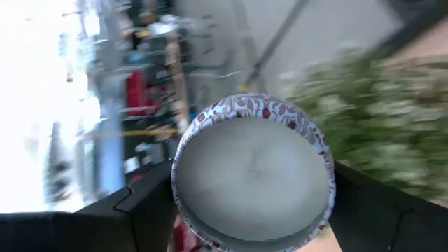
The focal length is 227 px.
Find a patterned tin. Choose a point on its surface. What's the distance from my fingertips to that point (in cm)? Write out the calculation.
Where the fingertips would meet: pixel (246, 165), depth ≈ 10.9 cm
Patterned tin: pixel (252, 171), depth ≈ 9.3 cm
Ahead = object depth - fingertip depth = 9.3 - 10.9 = -1.6 cm
Right of the fingertips ≈ 0.1 cm
Down from the fingertips ≈ 0.0 cm
Distance = sqrt(ahead^2 + right^2 + down^2) = sqrt((-1.6)^2 + 0.1^2 + 0.0^2) = 1.6 cm
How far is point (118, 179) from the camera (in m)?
2.884
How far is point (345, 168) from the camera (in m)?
0.088
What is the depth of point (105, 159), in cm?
286.5
